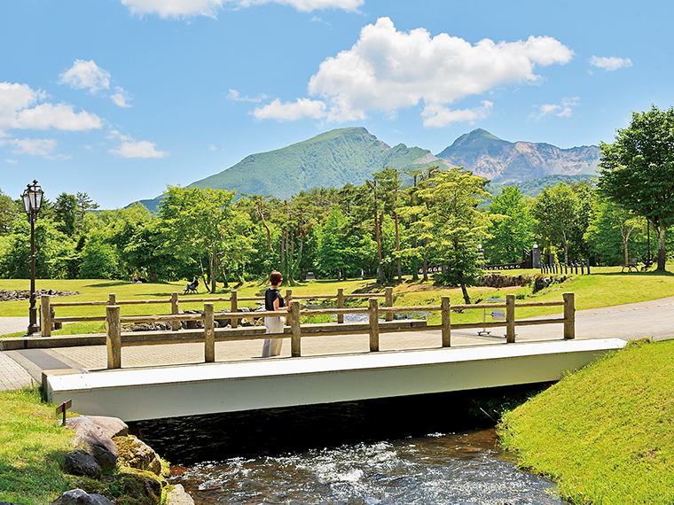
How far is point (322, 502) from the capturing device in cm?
702

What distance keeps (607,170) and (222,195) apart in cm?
3228

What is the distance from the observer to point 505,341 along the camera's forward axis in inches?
483

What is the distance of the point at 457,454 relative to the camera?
893cm

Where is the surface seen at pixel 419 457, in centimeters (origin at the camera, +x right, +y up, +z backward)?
(136, -341, -875)

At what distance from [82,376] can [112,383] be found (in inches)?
19.7

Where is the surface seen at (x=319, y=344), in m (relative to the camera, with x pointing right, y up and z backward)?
(-0.43, -2.28, -13.12)

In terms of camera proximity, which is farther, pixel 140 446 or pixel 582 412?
pixel 582 412

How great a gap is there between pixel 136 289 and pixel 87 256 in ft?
80.0

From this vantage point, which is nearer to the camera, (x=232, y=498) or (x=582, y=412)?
(x=232, y=498)

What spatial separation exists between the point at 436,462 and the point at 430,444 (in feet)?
3.09

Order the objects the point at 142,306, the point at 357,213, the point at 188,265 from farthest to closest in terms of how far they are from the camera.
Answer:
the point at 188,265 → the point at 357,213 → the point at 142,306

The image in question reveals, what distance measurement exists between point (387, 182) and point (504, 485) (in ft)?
146

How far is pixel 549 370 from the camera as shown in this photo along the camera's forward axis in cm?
1094

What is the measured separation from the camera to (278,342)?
1032 cm

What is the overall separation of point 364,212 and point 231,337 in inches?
1753

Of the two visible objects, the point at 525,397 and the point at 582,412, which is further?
the point at 525,397

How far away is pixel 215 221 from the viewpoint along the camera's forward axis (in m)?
48.1

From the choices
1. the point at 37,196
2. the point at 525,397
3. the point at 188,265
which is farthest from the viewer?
the point at 188,265

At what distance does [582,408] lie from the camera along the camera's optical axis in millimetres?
9266

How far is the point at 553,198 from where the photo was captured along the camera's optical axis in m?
67.1

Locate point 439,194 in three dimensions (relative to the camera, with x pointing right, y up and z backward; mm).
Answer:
(5983, 3393, -30812)

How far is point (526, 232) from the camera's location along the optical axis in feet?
202
